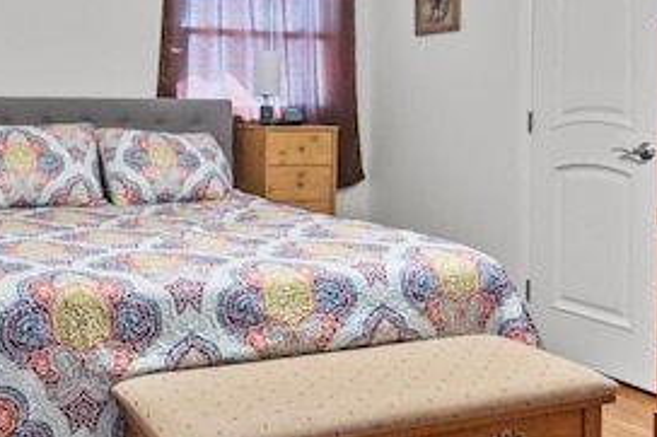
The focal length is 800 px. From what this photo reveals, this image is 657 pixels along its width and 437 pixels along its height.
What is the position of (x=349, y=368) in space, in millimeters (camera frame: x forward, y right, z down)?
(1998, 36, 347)

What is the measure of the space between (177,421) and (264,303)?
51 centimetres

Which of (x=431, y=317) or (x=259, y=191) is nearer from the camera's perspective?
(x=431, y=317)

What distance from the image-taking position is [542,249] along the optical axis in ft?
13.0

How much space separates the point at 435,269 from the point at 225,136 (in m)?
2.18

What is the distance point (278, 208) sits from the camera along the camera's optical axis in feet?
11.3

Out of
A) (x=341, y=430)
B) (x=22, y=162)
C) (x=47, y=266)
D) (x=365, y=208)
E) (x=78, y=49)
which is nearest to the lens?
(x=341, y=430)

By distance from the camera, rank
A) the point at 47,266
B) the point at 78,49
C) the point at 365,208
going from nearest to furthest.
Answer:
1. the point at 47,266
2. the point at 78,49
3. the point at 365,208

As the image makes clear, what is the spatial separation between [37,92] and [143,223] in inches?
57.7

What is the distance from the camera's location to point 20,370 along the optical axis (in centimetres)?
179

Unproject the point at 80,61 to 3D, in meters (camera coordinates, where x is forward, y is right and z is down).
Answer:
(4.03, -1.30, -0.82)

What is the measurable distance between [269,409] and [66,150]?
209 centimetres

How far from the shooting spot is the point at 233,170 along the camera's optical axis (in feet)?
14.6

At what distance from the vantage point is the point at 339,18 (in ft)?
15.5

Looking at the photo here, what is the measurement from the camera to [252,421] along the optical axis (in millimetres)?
1670

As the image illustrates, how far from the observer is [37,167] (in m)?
3.29

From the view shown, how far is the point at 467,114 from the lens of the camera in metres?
4.31

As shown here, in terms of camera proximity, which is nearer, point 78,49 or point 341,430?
point 341,430

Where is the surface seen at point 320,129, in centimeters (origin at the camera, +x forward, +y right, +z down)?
(438, -6, -49)

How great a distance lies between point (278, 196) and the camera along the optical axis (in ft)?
14.1

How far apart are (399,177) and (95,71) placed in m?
1.86

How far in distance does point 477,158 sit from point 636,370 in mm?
1222
